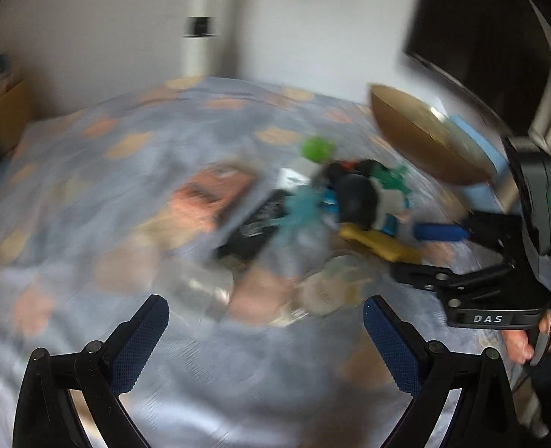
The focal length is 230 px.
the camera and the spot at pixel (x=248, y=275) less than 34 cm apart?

Yep.

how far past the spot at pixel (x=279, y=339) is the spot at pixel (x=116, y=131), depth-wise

Approx. 10.3 cm.

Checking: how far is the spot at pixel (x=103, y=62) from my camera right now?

Approx. 24.6 cm.

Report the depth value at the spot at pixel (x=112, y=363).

Approx. 5.1 cm.

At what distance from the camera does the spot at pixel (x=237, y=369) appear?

Approx. 11.5 cm.

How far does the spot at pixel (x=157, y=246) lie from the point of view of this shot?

Approx. 15.6 cm.

